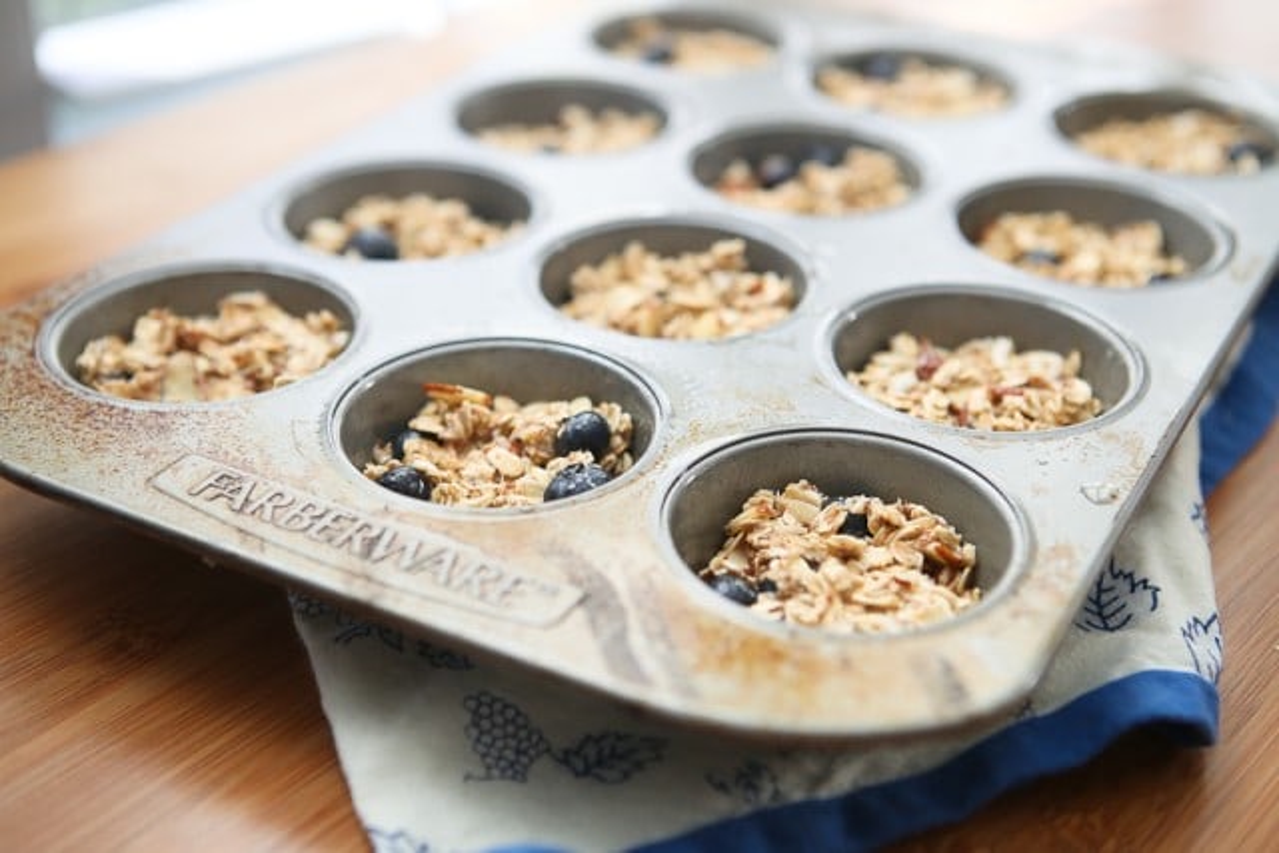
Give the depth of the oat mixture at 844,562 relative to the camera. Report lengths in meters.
0.433 meters.

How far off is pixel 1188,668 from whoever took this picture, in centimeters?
42.1 centimeters.

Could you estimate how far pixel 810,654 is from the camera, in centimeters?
38.7 centimeters.

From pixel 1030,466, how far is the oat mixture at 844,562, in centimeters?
4.3 centimeters.

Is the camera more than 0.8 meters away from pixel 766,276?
No.

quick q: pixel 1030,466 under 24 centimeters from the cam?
No.

